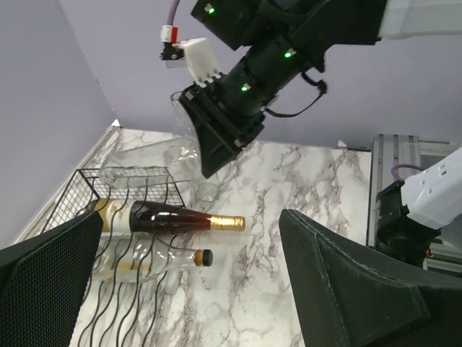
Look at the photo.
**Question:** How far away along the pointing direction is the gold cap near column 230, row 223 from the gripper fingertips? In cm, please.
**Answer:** 22.7

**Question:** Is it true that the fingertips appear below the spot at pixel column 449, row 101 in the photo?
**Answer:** Yes.

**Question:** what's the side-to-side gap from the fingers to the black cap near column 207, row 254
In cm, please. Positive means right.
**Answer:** +1.2

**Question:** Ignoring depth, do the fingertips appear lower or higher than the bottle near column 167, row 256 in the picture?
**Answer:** Higher.

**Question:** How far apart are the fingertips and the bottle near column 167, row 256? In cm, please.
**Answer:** 43.8

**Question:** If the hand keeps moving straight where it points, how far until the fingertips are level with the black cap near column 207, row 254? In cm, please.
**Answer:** 15.7

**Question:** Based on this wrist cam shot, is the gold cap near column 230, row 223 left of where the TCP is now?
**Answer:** No.

